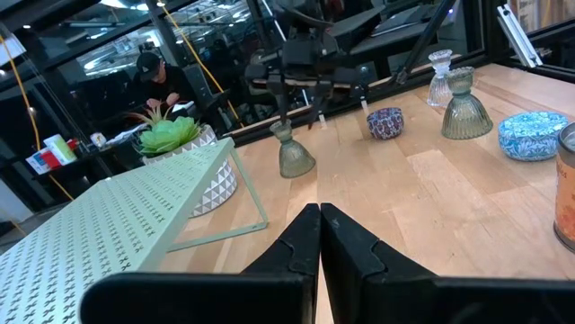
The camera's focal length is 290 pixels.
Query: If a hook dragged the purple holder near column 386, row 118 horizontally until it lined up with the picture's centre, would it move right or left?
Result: left
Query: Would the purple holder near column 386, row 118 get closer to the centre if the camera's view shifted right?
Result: yes
